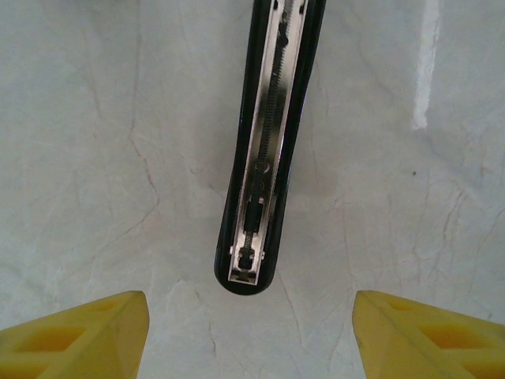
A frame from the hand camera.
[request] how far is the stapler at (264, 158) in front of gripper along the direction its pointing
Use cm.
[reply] Approx. 4.6 cm.
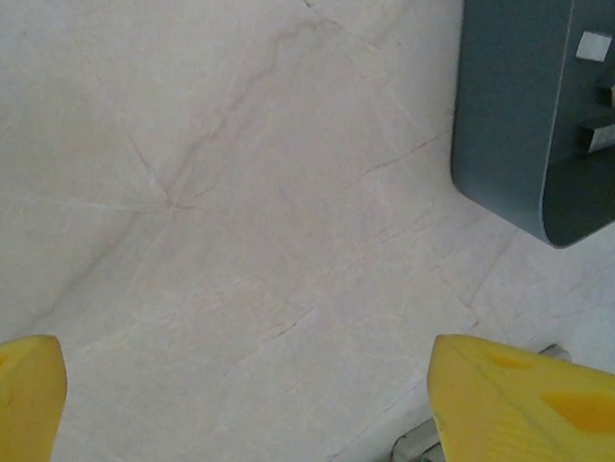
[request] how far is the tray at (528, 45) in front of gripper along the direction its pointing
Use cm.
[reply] Approx. 9.9 cm.
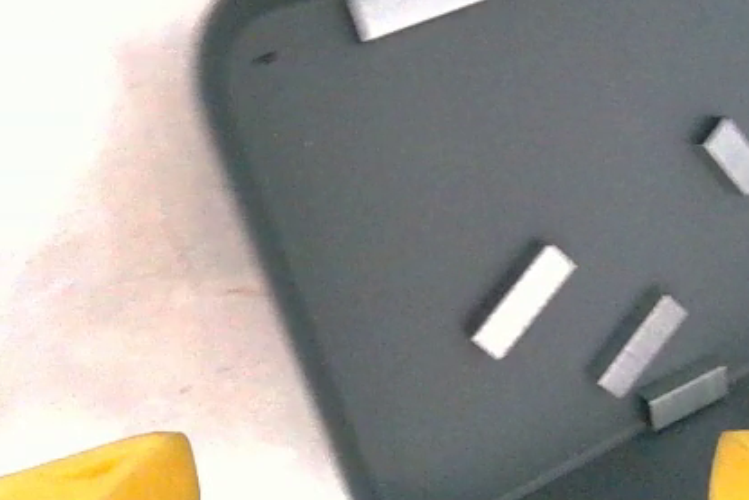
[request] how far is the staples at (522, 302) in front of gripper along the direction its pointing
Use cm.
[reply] Approx. 11.3 cm.
